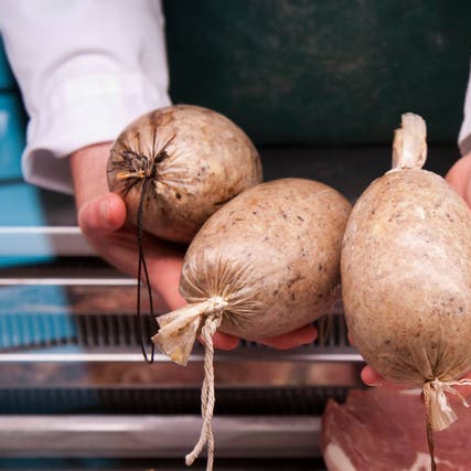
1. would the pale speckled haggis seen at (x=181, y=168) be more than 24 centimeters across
no
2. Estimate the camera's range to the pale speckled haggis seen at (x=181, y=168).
70.6 centimeters
